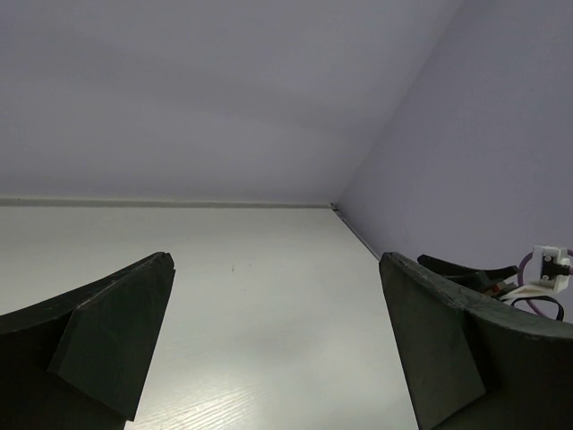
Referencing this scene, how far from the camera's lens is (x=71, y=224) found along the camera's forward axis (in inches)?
23.57

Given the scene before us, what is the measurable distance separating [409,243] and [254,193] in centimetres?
45.0

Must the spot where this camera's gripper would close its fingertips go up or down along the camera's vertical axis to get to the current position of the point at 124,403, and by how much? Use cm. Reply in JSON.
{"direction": "down", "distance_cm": 4.1}

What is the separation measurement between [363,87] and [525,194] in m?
0.448

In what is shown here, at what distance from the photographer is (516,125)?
2.517ft

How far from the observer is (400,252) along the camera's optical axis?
995 mm

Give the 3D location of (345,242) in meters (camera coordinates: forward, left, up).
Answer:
(0.971, -0.155, -0.062)

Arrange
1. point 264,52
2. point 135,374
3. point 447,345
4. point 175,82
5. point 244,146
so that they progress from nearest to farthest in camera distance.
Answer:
point 447,345 → point 135,374 → point 175,82 → point 264,52 → point 244,146

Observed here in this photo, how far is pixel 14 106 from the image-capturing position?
0.531 meters

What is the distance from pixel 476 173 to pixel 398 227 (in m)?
0.253

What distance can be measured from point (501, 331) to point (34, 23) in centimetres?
63.5

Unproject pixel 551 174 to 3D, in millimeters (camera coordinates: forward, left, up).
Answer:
(722, -547, 95)

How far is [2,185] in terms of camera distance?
0.595 meters

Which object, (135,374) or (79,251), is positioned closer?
(135,374)

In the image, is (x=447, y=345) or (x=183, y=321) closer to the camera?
(x=447, y=345)

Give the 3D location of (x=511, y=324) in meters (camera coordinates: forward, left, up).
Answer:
(0.070, -0.045, -0.021)

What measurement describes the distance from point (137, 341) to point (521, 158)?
0.875 metres

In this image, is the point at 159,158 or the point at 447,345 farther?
the point at 159,158

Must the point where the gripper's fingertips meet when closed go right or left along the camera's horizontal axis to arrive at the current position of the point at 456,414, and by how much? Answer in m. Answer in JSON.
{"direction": "right", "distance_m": 0.047}

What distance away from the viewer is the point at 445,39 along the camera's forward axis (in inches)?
34.72

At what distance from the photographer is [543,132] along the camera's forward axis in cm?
72.8

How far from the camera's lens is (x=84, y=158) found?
63.9 cm

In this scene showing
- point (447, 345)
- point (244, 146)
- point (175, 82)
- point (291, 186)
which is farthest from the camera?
point (291, 186)

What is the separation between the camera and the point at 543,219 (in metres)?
0.737

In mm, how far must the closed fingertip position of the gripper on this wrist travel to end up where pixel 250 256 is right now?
599

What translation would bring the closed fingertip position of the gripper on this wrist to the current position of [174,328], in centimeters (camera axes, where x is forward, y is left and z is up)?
(37.9, 16.8, -14.8)

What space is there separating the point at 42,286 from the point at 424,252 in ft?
2.772
